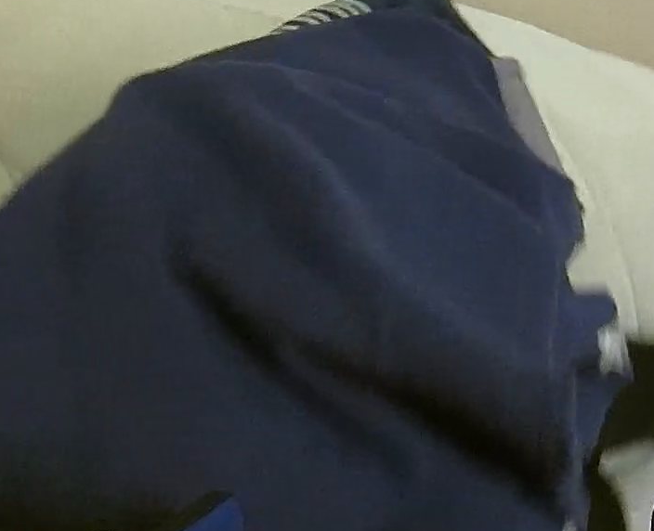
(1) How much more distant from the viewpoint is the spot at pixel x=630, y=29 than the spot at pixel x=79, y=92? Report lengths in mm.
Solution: 122 millimeters
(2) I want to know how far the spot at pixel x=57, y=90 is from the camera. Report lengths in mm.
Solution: 355 millimeters
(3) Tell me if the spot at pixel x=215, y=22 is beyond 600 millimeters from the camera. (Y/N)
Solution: N
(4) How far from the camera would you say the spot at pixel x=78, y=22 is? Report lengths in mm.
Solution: 351 millimeters
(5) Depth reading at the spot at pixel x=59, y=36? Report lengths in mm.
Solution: 350 millimeters
